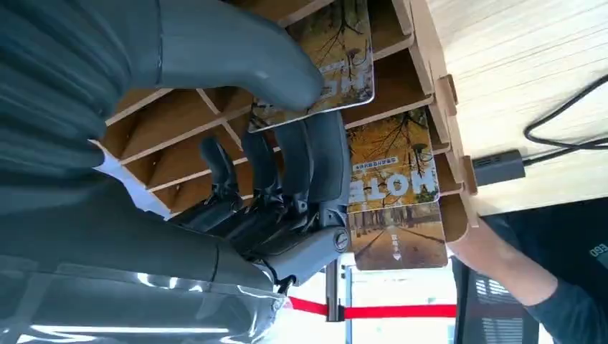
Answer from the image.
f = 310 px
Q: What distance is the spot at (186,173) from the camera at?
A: 178 mm, roughly.
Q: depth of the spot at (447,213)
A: I'd estimate 176 mm.
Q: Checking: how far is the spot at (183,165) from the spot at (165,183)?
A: roughly 15 mm
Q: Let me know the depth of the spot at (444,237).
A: It's about 166 mm away.
